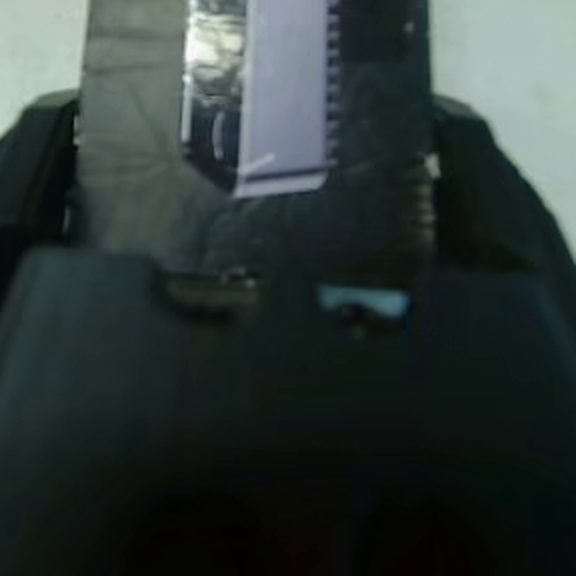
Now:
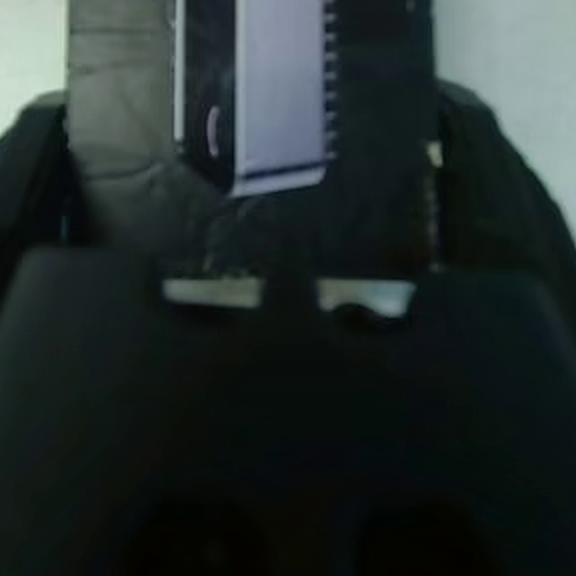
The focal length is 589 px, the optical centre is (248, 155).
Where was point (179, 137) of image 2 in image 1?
moved
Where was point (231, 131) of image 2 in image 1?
moved
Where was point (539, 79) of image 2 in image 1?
[454, 51]
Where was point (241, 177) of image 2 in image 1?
moved
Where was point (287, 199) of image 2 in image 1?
moved
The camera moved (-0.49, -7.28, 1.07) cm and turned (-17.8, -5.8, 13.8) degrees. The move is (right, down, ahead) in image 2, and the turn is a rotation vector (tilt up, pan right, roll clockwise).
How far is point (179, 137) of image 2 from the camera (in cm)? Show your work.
In image 1: it moved, so can't triangulate
Depth by eye ≈ 9.3 cm
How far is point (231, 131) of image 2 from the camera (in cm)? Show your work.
In image 1: it moved, so can't triangulate
Depth by eye ≈ 9.3 cm
